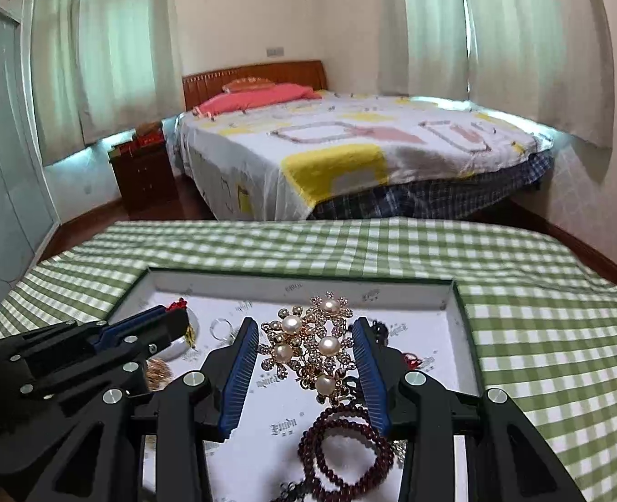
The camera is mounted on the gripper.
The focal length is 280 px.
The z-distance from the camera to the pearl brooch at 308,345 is 12.3 centimetres.
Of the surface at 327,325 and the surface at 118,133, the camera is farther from the surface at 118,133.
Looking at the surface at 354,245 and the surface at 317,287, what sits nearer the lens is the surface at 317,287.
